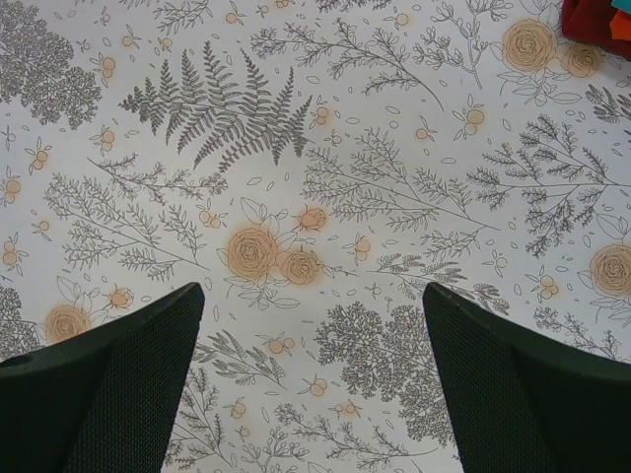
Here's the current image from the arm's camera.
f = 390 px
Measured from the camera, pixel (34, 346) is 12.9 in away.
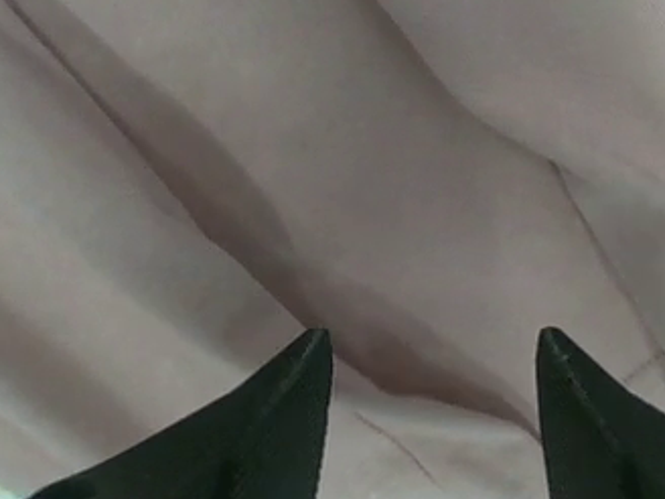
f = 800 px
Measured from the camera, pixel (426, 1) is 5.8 in away.
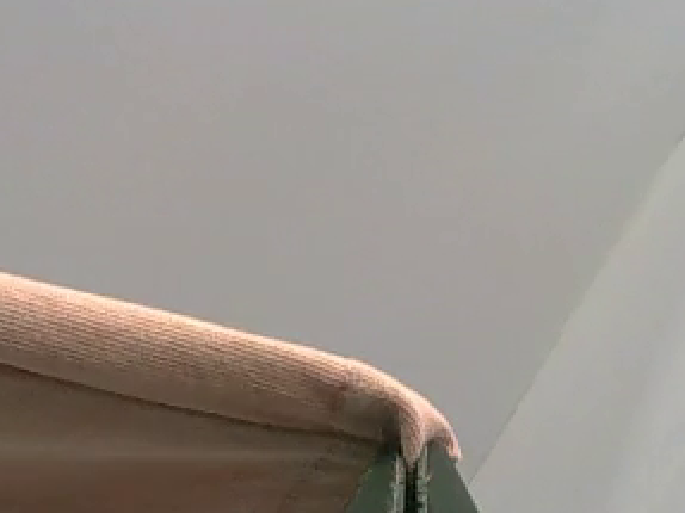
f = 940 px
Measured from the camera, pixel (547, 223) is 29.9 in away.
